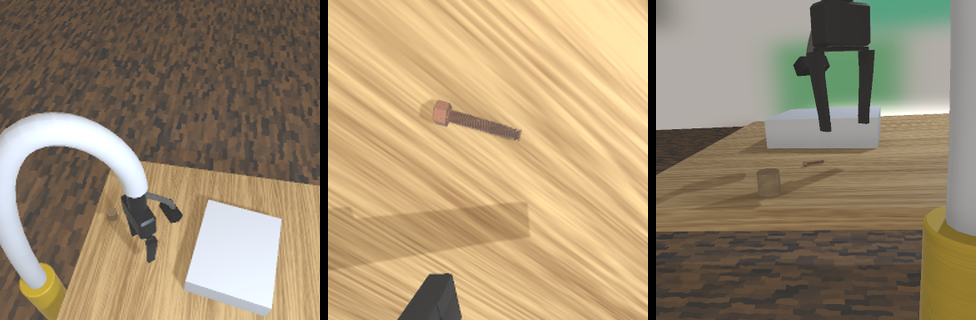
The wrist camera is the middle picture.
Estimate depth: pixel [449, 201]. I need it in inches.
7.2

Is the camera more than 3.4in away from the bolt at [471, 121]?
Yes.

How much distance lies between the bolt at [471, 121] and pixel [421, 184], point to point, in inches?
1.8

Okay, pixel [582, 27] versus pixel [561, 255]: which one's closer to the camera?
pixel [582, 27]

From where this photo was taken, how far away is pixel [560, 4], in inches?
5.7

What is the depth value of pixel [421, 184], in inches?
7.2

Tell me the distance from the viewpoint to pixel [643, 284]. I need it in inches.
7.0

